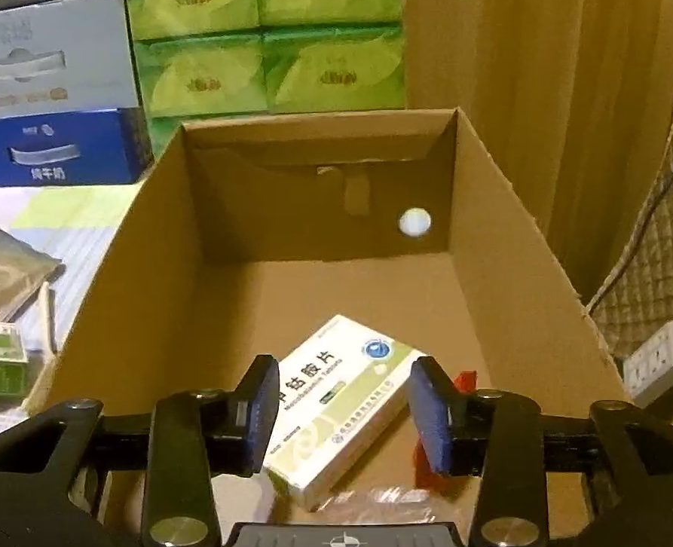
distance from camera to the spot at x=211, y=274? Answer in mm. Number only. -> 444
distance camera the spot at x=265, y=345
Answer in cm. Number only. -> 39.1
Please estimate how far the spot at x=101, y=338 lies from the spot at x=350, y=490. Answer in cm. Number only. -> 15.7
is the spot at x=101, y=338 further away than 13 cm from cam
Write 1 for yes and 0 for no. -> 1
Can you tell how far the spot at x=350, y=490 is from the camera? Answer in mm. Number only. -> 294
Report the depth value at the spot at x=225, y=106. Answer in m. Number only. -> 0.512
